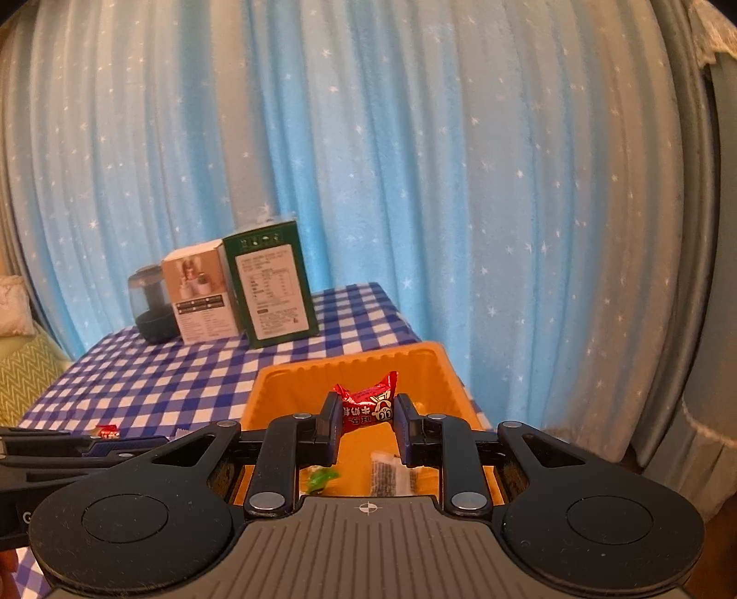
ok so pixel (90,230) and pixel (436,190), which one is further away from the camera in this shot
That would be pixel (90,230).

What distance is pixel (556,138) from the camera at?
About 0.666 m from the camera.

What's the extra depth of pixel (493,94) beyond pixel (312,378)?
Pixel (493,94) is farther by 0.243 m.

How far do you reckon pixel (493,94) is from pixel (228,93)?
Close to 0.613 m.

Measure how far pixel (556,138) and pixel (417,190) are from each other.
roughly 0.385 m

Say the depth of pixel (417,190).
The camera is 0.803 m from pixel (417,190).

How far off is pixel (228,93) from whoever took this picture?
0.638 m, roughly.

